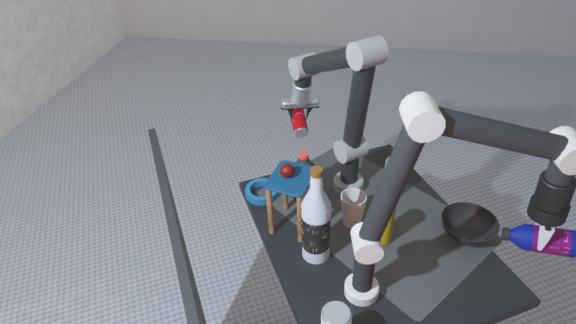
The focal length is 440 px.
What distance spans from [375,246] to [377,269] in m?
0.245

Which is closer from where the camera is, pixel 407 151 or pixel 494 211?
pixel 407 151

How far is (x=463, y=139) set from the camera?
2.630 ft

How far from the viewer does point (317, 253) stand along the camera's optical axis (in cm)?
116.3

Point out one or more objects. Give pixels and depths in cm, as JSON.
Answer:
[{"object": "cup", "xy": [350, 210], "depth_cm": 123.6}, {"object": "bottle", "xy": [554, 245], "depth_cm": 96.2}, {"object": "bowl", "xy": [469, 223], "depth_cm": 128.2}]

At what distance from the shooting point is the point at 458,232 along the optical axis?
125.9 centimetres

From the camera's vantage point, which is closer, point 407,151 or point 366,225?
point 407,151

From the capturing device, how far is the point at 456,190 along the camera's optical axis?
2778 millimetres

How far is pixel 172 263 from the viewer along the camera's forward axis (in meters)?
2.388

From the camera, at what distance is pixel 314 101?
5.031 ft

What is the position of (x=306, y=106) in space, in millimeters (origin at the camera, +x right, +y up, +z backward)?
(65, 194, -1544)

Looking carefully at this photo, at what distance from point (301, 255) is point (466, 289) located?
432 millimetres

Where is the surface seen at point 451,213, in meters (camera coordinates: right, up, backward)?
(0.479, -0.151, -1.286)

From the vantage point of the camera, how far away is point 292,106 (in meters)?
1.532

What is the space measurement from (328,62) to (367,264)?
0.567m

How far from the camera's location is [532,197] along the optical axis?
0.949 m

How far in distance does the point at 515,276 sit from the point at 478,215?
0.201 metres

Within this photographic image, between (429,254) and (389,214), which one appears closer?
(389,214)
